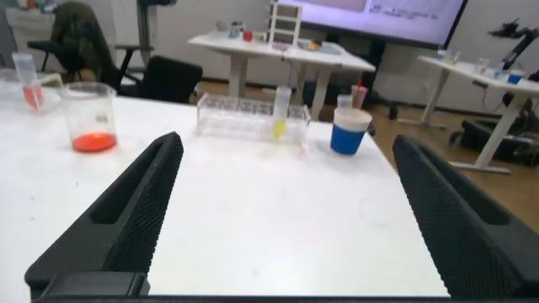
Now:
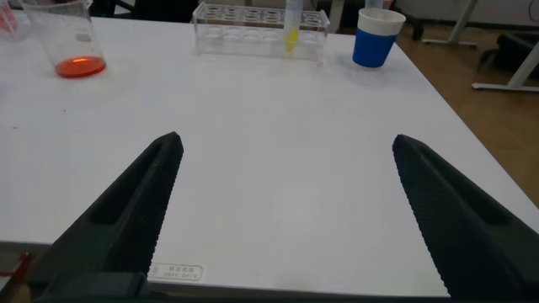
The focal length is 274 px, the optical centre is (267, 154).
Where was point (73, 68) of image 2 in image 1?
[88, 143]
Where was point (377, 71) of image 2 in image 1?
[351, 157]
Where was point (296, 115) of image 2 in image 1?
[280, 196]
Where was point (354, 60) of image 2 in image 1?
[331, 147]
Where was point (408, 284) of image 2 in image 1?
out of view
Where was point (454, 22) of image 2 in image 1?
[424, 106]
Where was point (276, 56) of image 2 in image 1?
[265, 141]
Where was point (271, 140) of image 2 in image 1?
[258, 218]
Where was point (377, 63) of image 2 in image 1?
[351, 152]
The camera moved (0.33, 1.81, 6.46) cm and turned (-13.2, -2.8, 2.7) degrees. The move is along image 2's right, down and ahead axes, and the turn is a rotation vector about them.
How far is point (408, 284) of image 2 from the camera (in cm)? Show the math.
Same point in image 1: out of view, so can't triangulate
Depth by eye: about 22.3 cm
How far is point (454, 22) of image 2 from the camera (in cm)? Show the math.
Same point in image 1: (424, 106)
Lens distortion: small
Without the rotation = (424, 106) rotated by (13.2, 2.8, -2.7) degrees = (451, 25)
Parallax in x = 451 - 454 = -3 px, too small to triangulate
Depth by eye: about 319.7 cm
